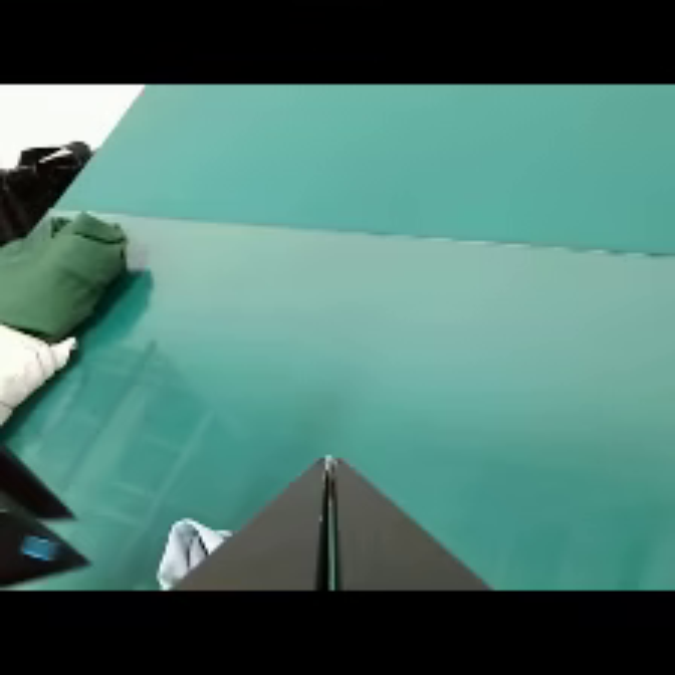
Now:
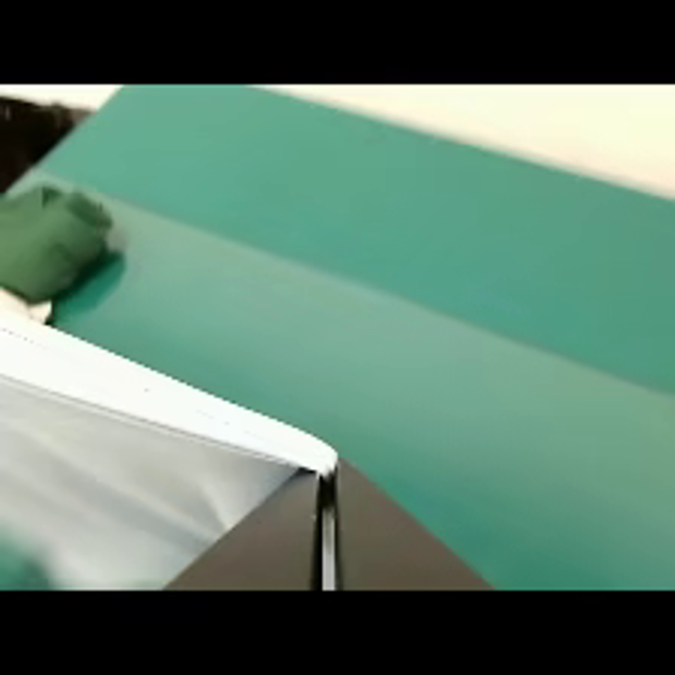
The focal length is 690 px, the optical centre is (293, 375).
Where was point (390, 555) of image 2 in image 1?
on the gripper
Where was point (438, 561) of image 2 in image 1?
on the gripper
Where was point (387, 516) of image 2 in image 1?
on the gripper
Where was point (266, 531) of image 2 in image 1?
on the gripper
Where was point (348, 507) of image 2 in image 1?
on the gripper
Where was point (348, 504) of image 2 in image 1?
on the gripper
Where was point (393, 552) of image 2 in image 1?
on the gripper
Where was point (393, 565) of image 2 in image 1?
on the gripper
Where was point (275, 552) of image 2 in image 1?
on the gripper
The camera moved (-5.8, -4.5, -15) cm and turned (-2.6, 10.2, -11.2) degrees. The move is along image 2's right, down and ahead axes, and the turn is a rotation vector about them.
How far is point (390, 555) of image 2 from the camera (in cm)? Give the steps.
Match in image 1: it moves with the camera, so can't triangulate
Estimated depth ≈ 11.7 cm
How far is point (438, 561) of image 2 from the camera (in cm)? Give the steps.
Match in image 1: it moves with the camera, so can't triangulate
Estimated depth ≈ 11.4 cm
